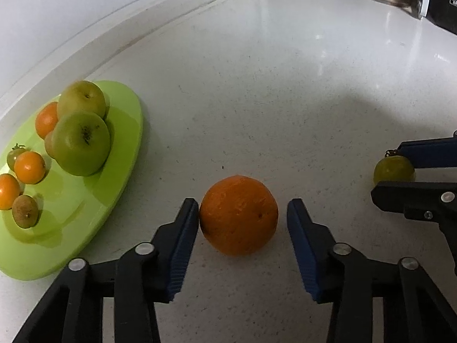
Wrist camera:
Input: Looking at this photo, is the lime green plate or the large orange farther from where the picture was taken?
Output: The lime green plate.
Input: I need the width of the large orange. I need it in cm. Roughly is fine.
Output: About 4 cm.
